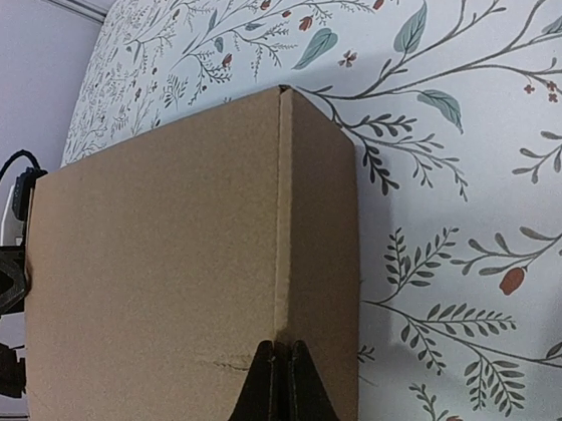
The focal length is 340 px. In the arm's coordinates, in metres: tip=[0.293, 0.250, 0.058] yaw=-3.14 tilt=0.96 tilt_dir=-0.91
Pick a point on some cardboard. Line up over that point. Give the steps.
Cardboard: at (198, 241)
Where the gripper would land: (282, 354)
Error right in the picture ≈ -0.035 m
Error up in the picture ≈ 0.037 m
Picture right, in the arm's axes = (cos(yaw), sin(yaw)) = (cos(-3.14), sin(-3.14)) = (-1.000, -0.002)
Picture up, in the arm's axes = (-sin(yaw), cos(yaw)) = (0.002, -1.000)
Move = error right · picture right + error up · picture up = -0.035 · (-1.000, -0.002) + 0.037 · (0.002, -1.000) = (0.035, -0.037) m
Target = tip + move = (0.293, 0.250) + (0.035, -0.037) = (0.328, 0.213) m
Length of the move = √(0.035² + (-0.037)²) = 0.051 m
Already lined up (within 0.02 m)? 0.051 ≥ 0.02, so no
